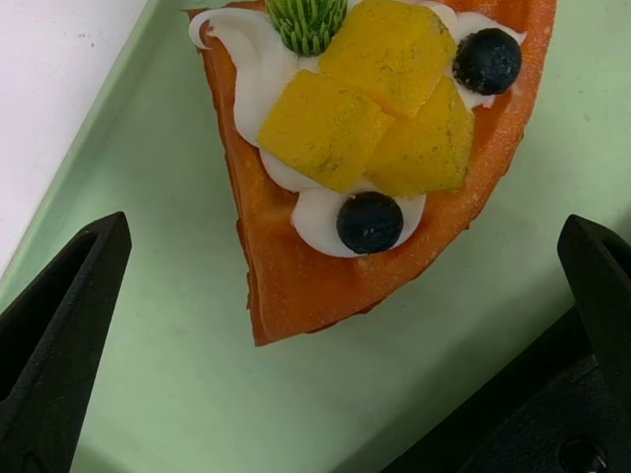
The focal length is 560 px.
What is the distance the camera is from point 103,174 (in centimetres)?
16.7

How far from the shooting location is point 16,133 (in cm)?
17.0

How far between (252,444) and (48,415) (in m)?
0.10

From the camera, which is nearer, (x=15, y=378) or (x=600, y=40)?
(x=15, y=378)

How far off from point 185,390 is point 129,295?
34 mm

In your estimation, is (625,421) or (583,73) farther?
(583,73)

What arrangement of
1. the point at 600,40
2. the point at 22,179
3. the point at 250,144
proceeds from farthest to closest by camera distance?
the point at 22,179
the point at 600,40
the point at 250,144

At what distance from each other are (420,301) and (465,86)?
0.07 metres

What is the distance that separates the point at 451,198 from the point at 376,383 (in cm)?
7.0

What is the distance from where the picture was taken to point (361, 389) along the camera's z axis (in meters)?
0.17

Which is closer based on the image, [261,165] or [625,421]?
[625,421]

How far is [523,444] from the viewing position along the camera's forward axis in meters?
0.14

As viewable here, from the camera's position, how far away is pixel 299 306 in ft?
0.43

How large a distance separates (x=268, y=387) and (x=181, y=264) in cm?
4.6

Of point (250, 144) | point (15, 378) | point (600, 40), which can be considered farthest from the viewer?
point (600, 40)

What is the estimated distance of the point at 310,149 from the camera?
108 mm

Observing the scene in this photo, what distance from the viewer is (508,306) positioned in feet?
0.53

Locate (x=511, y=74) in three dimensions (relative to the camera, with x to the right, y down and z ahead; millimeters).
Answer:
(37, -31, 110)

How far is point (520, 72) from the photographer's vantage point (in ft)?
0.38

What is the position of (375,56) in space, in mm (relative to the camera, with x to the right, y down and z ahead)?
(11, -32, 103)

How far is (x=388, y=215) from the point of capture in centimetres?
11.1

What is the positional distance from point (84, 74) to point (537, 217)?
0.14 metres

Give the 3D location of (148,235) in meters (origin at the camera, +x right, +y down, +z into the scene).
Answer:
(-0.051, 0.000, 0.168)
